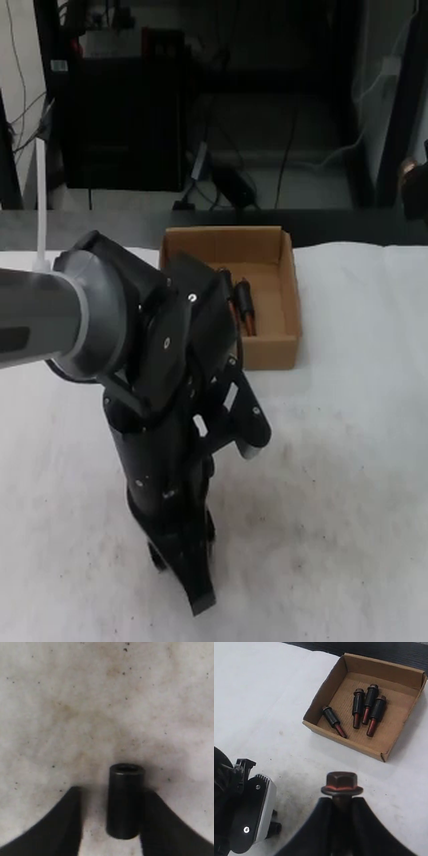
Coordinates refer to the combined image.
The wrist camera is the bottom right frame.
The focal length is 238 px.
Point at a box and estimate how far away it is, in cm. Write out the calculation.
Location: (344, 743)
Edge pixels: (325, 679), (406, 720)
Apparent span = √((406 - 325)² + (720 - 679)²) = 91 px
Real span ≈ 16.2 cm
Depth = focal length · real span / apparent span = 238 · 16.2 / 91 = 42.4 cm
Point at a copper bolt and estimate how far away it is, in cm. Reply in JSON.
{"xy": [342, 786], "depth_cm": 10.9}
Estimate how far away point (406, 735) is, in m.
0.390
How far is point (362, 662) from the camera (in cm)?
43.0
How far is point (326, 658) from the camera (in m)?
0.503
